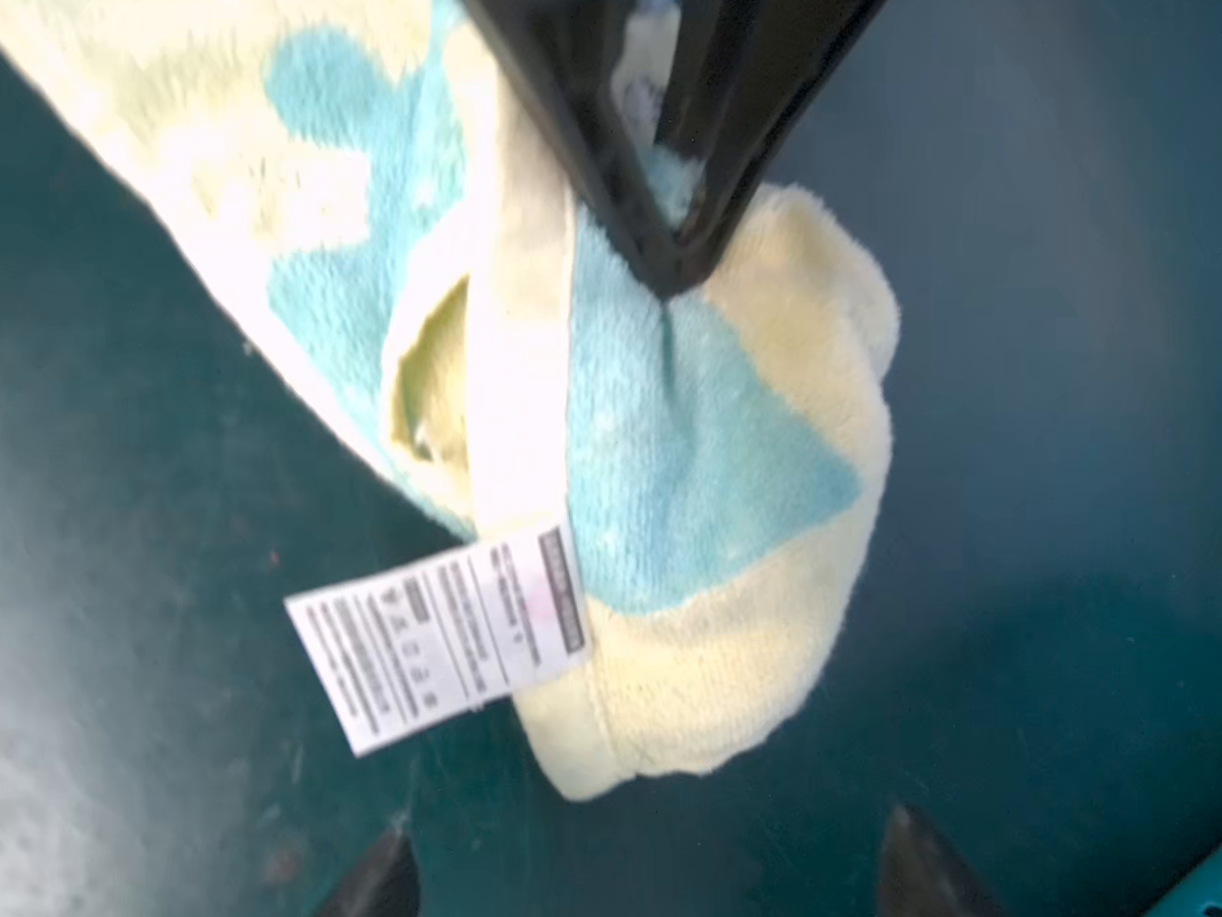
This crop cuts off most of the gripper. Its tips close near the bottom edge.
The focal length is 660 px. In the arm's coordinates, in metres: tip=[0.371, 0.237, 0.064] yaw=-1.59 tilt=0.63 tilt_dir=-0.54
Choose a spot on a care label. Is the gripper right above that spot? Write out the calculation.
Care label: pixel (422, 639)
Where the gripper would land: (542, 773)
Offset right in the picture: about -0.025 m
Offset up in the picture: about 0.028 m
Picture right, in the arm's axes = (cos(yaw), sin(yaw)) = (cos(-1.59), sin(-1.59)) = (-0.019, -1.000)
Picture up, in the arm's axes = (-sin(yaw), cos(yaw)) = (1.000, -0.019)
Move = offset right * picture right + offset up * picture up = -0.025 * (-0.019, -1.000) + 0.028 * (1.000, -0.019) = (0.028, 0.024) m
Goal = tip + move = (0.371, 0.237) + (0.028, 0.024) = (0.399, 0.261) m
Distance to move = sqrt(0.028^2 + 0.024^2) = 0.037 m
Lined up (within 0.02 m)? 0.037 >= 0.02, so no
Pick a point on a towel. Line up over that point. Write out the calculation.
Towel: pixel (278, 81)
Where the gripper would land: (542, 773)
Offset right in the picture: about -0.051 m
Offset up in the picture: about 0.125 m
Picture right, in the arm's axes = (cos(yaw), sin(yaw)) = (cos(-1.59), sin(-1.59)) = (-0.019, -1.000)
Picture up, in the arm's axes = (-sin(yaw), cos(yaw)) = (1.000, -0.019)
Move = offset right * picture right + offset up * picture up = -0.051 * (-0.019, -1.000) + 0.125 * (1.000, -0.019) = (0.126, 0.049) m
Goal = tip + move = (0.371, 0.237) + (0.126, 0.049) = (0.497, 0.286) m
Distance to move = sqrt(0.126^2 + 0.049^2) = 0.135 m
Lined up before the move (within 0.02 m)? 0.135 >= 0.02, so no
